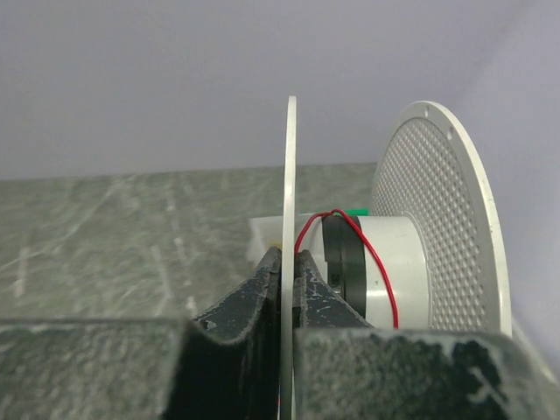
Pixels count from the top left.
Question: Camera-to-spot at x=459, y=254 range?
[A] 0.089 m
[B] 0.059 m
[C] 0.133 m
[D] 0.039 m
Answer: [C] 0.133 m

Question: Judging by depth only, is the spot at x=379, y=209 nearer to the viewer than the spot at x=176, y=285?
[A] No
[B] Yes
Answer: [B] Yes

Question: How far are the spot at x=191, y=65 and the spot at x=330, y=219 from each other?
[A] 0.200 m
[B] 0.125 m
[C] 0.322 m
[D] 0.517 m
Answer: [D] 0.517 m

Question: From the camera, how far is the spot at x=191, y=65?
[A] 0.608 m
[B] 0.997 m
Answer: [A] 0.608 m

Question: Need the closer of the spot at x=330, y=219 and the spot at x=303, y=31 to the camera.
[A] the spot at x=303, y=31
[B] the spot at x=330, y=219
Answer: [B] the spot at x=330, y=219

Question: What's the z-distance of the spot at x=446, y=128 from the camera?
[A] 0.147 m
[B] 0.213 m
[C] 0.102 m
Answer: [A] 0.147 m

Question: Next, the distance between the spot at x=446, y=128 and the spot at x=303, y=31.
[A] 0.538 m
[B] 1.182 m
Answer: [A] 0.538 m

